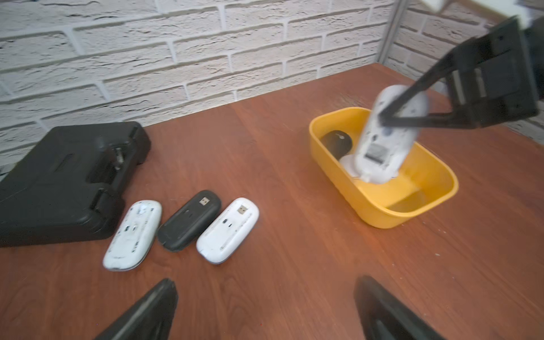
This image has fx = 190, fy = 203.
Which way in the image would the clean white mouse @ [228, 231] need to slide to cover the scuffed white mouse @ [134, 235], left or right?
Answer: Left.
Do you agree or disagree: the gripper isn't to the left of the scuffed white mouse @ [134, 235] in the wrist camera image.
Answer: Agree.
